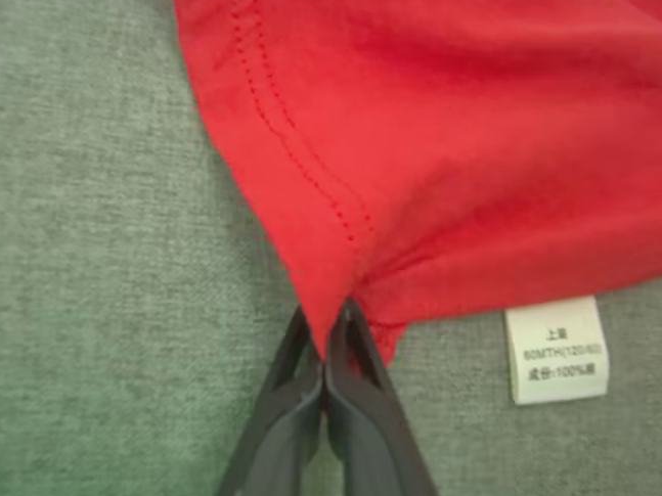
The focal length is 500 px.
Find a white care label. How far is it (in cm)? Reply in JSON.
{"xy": [557, 335], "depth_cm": 11.5}
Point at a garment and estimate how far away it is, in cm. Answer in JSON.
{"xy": [538, 100], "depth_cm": 12.6}
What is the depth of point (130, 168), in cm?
9.6
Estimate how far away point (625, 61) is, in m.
0.131
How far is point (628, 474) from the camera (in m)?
0.114
